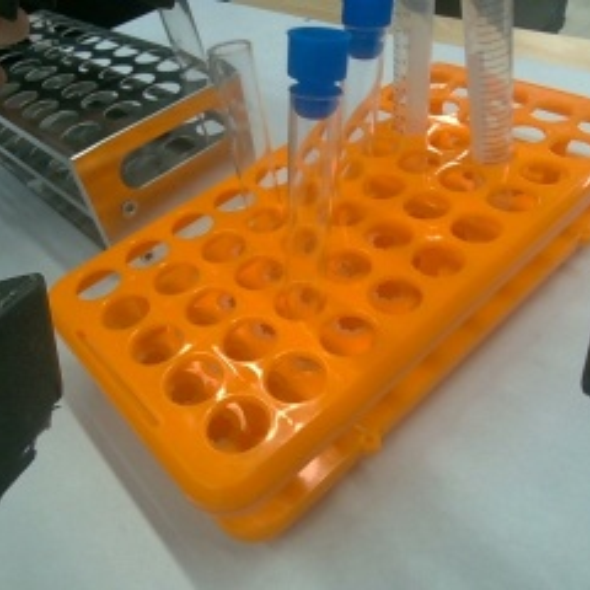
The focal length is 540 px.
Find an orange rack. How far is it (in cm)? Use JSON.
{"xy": [261, 374], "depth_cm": 16.4}
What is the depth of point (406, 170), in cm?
23.3
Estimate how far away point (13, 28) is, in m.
0.252
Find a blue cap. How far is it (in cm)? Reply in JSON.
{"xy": [315, 50], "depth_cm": 13.2}
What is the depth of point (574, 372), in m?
0.203
